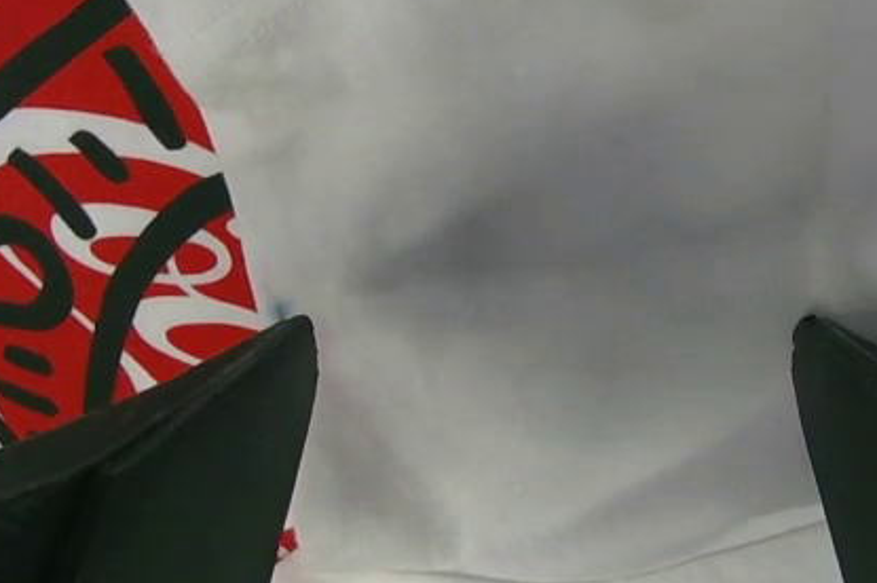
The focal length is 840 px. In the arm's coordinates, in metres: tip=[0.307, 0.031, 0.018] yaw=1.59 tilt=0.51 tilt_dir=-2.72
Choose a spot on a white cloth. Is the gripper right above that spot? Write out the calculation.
White cloth: at (609, 47)
Where the gripper would land: (566, 314)
Offset right in the picture ≈ 0.008 m
Offset up in the picture ≈ 0.051 m
Picture right, in the arm's axes = (cos(yaw), sin(yaw)) = (cos(1.59), sin(1.59)) = (-0.019, 1.000)
Picture up, in the arm's axes = (-sin(yaw), cos(yaw)) = (-1.000, -0.019)
Move = offset right * picture right + offset up * picture up = 0.008 * (-0.019, 1.000) + 0.051 * (-1.000, -0.019) = (-0.051, 0.007) m
New position = tip + move = (0.307, 0.031) + (-0.051, 0.007) = (0.256, 0.038) m
Length of the move = sqrt((-0.051)^2 + 0.007^2) = 0.051 m
Lined up (within 0.02 m)? 0.051 >= 0.02, so no
